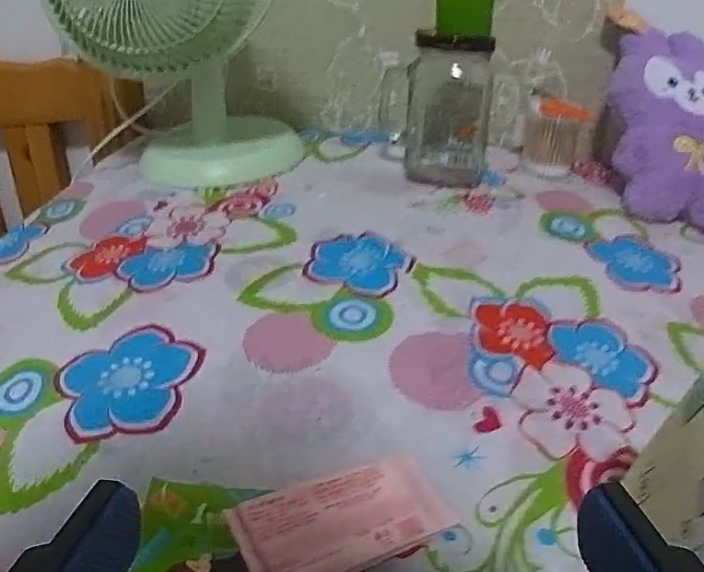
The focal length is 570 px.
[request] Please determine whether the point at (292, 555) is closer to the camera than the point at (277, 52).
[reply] yes
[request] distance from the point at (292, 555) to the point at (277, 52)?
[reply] Around 56.7cm, point to point.
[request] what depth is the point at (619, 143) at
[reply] Depth: 50.6cm.
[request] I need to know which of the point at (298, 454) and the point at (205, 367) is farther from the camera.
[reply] It's the point at (205, 367).
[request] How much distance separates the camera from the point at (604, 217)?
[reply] Approximately 47.6cm.
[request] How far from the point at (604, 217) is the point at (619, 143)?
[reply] Just about 9.3cm.
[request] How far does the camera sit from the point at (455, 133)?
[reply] It's about 48.1cm away.
